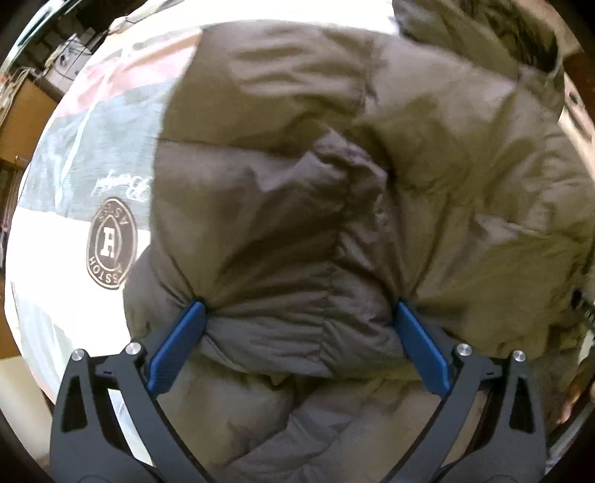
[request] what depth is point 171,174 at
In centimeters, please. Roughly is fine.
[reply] 10 cm
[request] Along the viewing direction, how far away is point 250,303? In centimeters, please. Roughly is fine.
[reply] 11 cm
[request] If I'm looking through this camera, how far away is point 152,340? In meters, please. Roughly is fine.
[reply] 0.07 m
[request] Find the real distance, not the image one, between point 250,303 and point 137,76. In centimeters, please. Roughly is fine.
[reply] 29 cm
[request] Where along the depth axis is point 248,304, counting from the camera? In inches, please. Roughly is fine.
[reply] 4 in
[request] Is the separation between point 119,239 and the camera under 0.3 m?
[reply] yes
